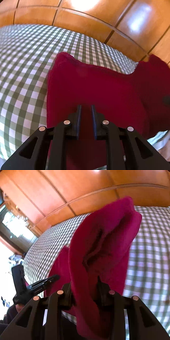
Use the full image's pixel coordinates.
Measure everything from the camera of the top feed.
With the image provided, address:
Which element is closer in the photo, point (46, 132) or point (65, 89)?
point (46, 132)

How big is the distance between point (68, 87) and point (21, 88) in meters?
0.101

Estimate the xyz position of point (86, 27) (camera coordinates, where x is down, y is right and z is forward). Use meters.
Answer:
(-0.366, 0.007, 0.423)

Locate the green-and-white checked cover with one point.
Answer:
(14, 71)

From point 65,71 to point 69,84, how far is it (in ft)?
0.110

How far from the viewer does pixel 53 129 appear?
0.228ft

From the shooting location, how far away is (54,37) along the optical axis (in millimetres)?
288

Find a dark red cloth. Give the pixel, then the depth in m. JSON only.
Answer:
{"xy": [99, 88], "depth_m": 0.178}

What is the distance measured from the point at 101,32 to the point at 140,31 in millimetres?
302

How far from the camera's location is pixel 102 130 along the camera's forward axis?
69 mm

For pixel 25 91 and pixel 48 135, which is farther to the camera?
pixel 25 91

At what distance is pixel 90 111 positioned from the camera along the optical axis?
138 millimetres

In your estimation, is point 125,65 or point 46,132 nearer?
point 46,132

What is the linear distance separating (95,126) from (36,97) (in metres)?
0.121

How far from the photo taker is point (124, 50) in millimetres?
532

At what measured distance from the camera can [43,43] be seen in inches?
9.36

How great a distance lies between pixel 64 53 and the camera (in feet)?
0.643

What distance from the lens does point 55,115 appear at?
0.109m

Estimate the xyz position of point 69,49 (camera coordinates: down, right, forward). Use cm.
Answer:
(-12.8, -5.6, 27.1)
